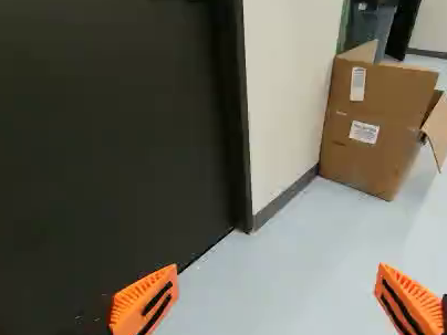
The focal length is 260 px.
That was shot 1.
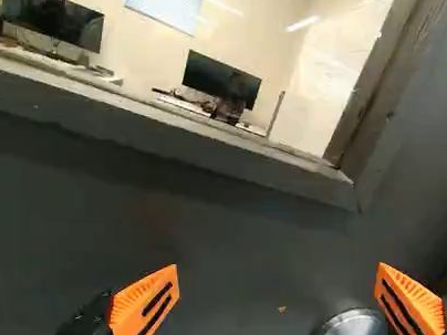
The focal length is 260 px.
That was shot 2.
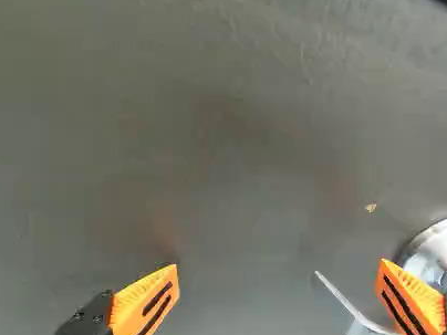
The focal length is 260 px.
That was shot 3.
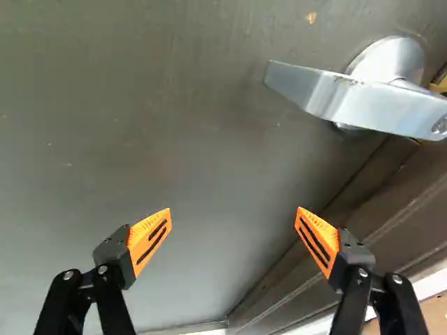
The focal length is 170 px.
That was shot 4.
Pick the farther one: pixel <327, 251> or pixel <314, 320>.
Pixel <314, 320>
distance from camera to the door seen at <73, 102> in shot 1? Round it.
Approximately 68 centimeters
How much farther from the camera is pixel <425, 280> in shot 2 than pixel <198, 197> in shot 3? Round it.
6 centimeters
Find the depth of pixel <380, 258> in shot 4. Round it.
Approximately 20 centimeters
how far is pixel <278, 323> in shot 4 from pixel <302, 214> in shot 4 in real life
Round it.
Approximately 37 centimeters
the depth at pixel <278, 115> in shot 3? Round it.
Approximately 14 centimeters
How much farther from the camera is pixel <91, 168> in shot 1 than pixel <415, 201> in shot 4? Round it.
57 centimeters
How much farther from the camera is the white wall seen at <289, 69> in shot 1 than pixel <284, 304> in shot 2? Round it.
90 centimeters
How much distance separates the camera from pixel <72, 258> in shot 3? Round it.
Approximately 17 centimeters
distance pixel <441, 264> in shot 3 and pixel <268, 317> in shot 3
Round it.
Approximately 14 centimeters
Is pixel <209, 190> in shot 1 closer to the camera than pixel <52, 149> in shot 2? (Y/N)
N
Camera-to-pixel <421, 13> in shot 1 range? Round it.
Approximately 391 centimeters
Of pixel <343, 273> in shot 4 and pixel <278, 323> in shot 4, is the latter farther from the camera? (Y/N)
Y
